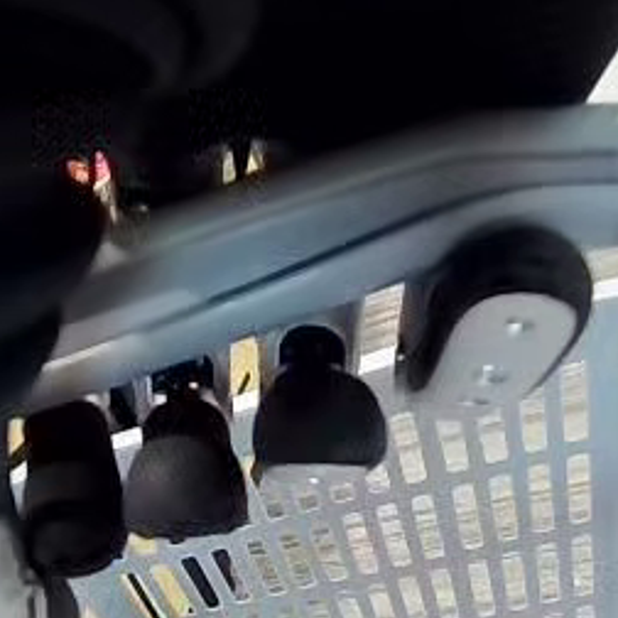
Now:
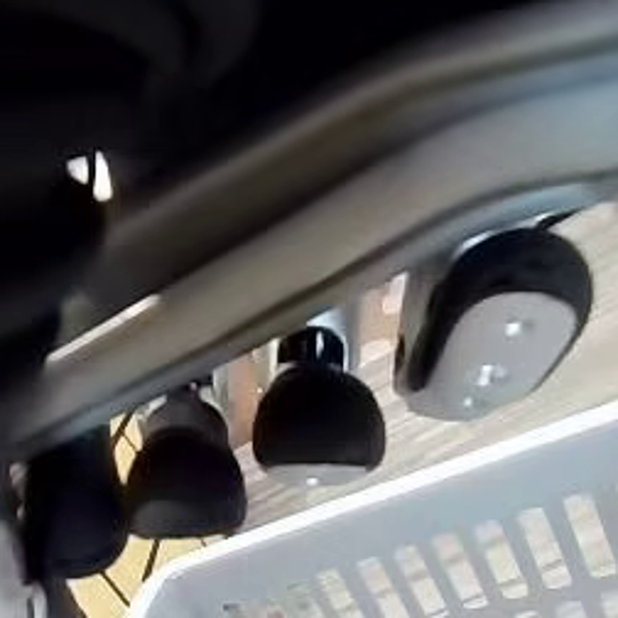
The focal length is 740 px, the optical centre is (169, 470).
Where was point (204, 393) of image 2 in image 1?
on the gripper
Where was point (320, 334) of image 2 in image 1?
on the gripper
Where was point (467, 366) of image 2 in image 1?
on the gripper
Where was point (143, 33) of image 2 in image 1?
on the gripper
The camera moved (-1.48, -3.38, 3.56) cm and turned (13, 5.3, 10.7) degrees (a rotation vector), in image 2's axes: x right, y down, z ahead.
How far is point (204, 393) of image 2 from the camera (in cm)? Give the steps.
Match in image 1: it moves with the camera, so can't triangulate
Estimated depth: about 13.0 cm
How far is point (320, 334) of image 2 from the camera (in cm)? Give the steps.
Match in image 1: it moves with the camera, so can't triangulate
Estimated depth: about 12.3 cm
